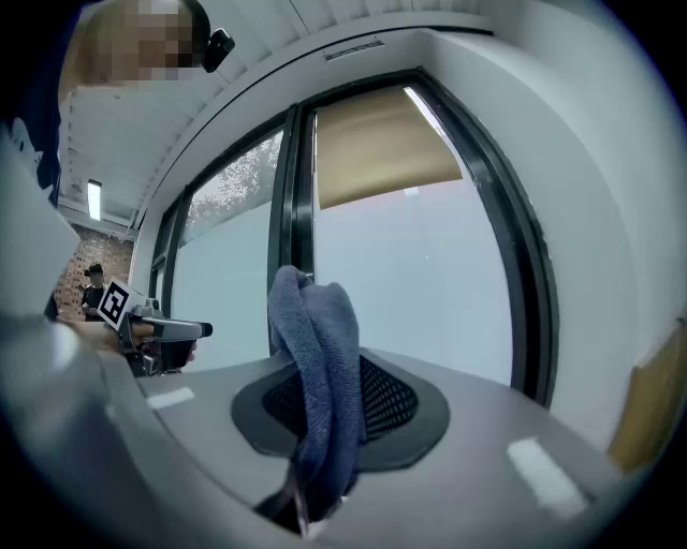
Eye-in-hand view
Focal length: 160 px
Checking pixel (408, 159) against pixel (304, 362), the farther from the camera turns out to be pixel (408, 159).
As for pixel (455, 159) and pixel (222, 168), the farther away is pixel (222, 168).
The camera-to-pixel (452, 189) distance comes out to 18.9 inches.
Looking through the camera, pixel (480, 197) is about 17.4 inches away.
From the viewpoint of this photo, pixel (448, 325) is 16.9 inches away.
